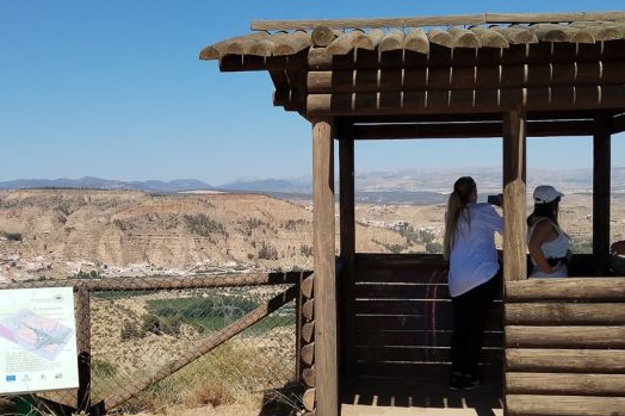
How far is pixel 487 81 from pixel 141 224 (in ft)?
129

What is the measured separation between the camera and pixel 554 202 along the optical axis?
17.8ft

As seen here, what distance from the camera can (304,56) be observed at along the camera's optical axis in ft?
15.9

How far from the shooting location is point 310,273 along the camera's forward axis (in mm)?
5315

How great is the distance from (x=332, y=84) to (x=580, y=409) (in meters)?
2.65

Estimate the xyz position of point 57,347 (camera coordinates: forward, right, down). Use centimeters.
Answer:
(546, -193, 106)

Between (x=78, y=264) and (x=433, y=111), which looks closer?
(x=433, y=111)

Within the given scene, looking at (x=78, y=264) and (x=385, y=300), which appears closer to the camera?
(x=385, y=300)

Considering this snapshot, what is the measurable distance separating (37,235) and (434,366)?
41814 mm

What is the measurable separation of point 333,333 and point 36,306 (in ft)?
7.78

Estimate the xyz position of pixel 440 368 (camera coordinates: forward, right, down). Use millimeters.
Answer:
(6909, 1199, 1513)

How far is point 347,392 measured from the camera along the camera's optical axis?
21.2 feet

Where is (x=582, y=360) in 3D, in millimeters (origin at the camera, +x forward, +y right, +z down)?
(4778, 1735, 985)

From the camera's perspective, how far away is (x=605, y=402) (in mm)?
4780

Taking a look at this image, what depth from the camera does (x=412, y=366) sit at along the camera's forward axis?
6918mm

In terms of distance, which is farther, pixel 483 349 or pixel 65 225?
pixel 65 225

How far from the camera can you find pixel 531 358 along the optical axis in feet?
15.7

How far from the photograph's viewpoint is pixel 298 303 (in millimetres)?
6091

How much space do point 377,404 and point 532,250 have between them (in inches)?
73.1

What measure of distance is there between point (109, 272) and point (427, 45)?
30.1 metres

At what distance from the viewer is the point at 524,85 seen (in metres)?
4.77

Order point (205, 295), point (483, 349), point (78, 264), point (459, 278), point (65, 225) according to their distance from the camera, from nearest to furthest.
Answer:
point (459, 278), point (483, 349), point (205, 295), point (78, 264), point (65, 225)

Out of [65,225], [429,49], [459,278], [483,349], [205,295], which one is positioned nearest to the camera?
[429,49]
